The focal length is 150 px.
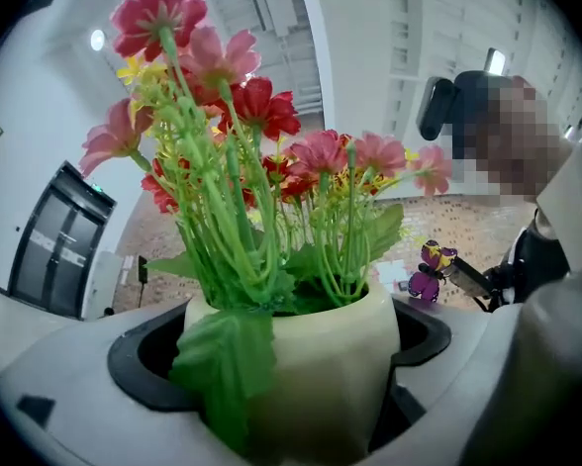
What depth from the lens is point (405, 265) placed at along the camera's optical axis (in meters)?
1.285

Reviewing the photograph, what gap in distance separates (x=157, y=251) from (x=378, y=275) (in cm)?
325.5

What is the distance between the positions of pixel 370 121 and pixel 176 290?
9.312 feet

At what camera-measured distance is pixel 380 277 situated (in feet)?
4.273

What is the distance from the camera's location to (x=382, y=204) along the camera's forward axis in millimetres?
1617

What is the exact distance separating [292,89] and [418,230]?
13.251ft

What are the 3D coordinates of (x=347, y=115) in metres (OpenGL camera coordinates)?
(0.420, 0.858, -0.881)

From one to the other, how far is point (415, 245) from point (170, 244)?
11.138 ft

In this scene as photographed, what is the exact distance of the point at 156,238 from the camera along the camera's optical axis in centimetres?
224.9

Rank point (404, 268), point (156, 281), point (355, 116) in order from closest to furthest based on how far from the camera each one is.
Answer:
point (355, 116)
point (404, 268)
point (156, 281)

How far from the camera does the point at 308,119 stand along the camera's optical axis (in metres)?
2.933

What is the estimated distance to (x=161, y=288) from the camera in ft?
5.775

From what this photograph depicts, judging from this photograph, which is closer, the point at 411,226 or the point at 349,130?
the point at 349,130

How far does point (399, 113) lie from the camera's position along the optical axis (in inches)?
39.85

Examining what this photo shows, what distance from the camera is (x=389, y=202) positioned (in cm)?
161.1

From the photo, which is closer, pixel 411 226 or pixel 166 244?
pixel 411 226

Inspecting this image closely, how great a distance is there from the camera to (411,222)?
1452 mm

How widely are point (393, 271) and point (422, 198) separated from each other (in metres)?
1.086

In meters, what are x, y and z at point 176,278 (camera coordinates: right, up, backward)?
(-1.612, -0.661, -1.784)

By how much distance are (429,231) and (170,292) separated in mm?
3370

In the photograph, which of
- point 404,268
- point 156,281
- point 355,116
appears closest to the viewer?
point 355,116

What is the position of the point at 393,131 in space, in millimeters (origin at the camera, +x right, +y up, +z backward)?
(1095, 1073, -1216)

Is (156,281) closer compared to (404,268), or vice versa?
(404,268)
